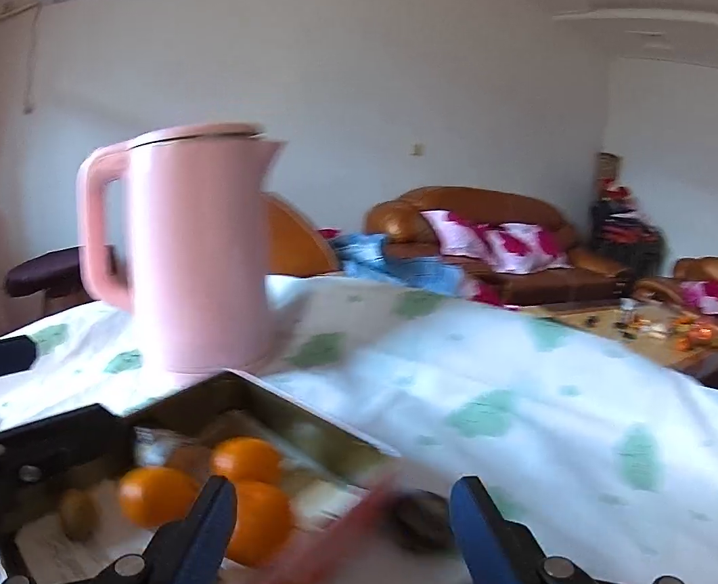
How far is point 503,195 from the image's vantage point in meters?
3.107

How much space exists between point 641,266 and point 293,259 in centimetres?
346.1

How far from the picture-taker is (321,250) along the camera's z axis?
1.326 meters

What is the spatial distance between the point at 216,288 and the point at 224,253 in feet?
0.102

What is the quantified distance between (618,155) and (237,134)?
4.726 metres

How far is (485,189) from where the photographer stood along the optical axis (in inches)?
127.58

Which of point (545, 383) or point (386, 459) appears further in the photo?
point (545, 383)

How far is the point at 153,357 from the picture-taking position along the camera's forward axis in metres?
0.358

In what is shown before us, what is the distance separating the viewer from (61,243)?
193.5 cm

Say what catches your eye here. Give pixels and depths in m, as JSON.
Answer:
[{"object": "green-patterned white tablecloth", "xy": [540, 397], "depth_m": 0.329}]

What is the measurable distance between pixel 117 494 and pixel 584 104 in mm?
4749

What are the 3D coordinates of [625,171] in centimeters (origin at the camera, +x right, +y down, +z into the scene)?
(283.2, -143.8, 369.1)

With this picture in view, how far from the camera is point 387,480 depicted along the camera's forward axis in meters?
0.196

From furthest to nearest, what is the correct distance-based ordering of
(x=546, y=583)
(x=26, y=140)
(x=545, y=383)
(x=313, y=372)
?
(x=26, y=140), (x=313, y=372), (x=545, y=383), (x=546, y=583)

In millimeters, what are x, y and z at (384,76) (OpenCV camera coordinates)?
(183, -1517, 2628)

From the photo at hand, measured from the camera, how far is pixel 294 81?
2375 millimetres

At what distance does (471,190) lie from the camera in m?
2.970

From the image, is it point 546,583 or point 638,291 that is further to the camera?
point 638,291
